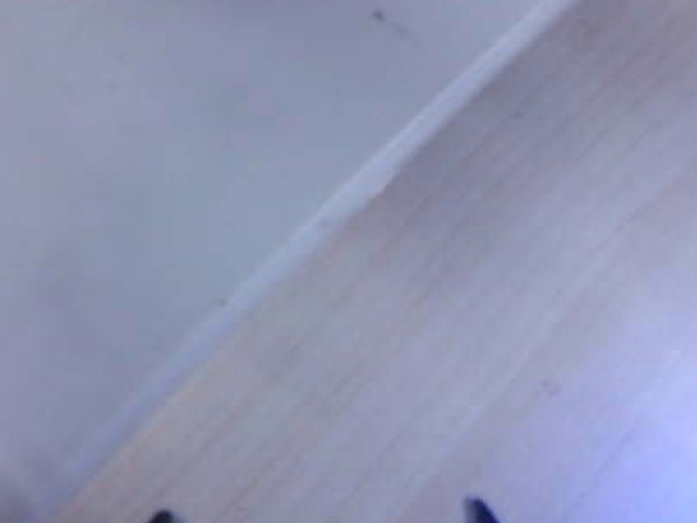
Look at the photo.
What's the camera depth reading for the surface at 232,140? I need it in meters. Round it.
Approximately 0.16 meters.

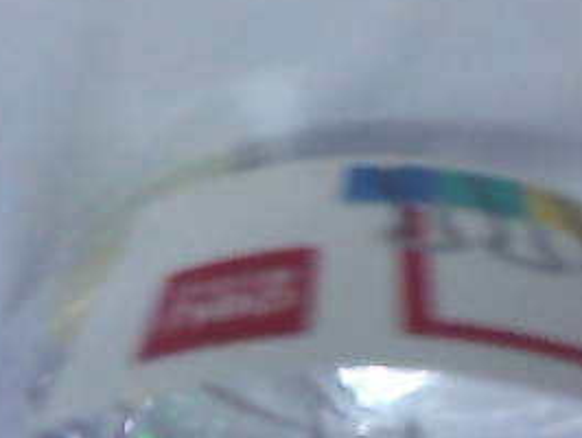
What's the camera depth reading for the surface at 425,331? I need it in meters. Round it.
Approximately 0.08 meters.

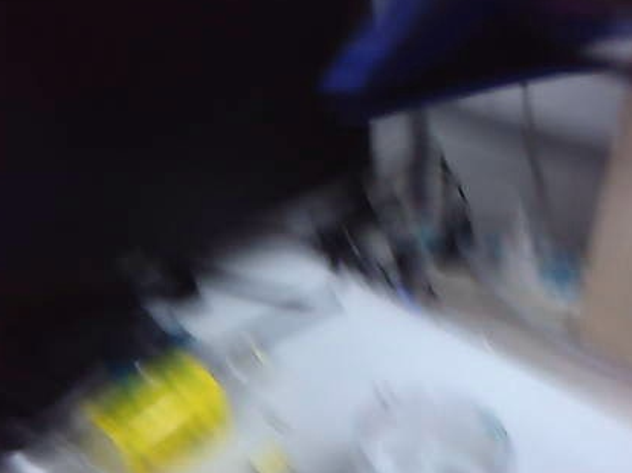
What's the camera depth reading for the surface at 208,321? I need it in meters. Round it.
Approximately 0.67 meters.

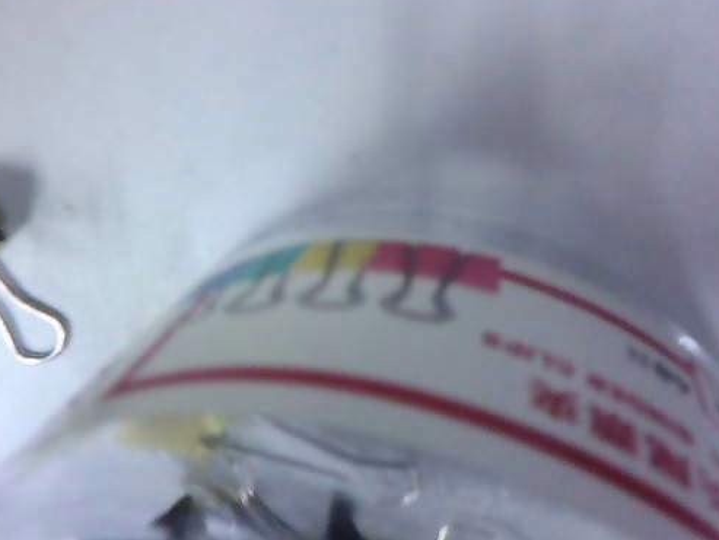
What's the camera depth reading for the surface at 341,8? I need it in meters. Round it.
Approximately 0.08 meters.

